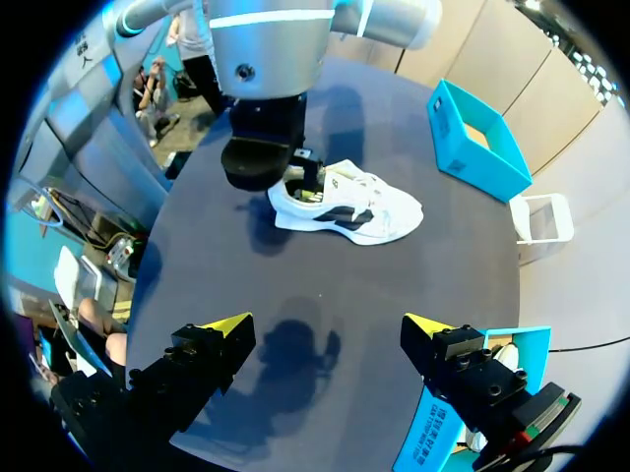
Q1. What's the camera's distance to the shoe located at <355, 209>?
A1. That's 32.6 cm.

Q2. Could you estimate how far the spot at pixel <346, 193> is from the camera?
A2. That's 31.6 cm.

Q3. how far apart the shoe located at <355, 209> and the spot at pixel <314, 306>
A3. Looks like 17.6 cm.

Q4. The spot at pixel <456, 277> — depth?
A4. Around 39.3 cm.

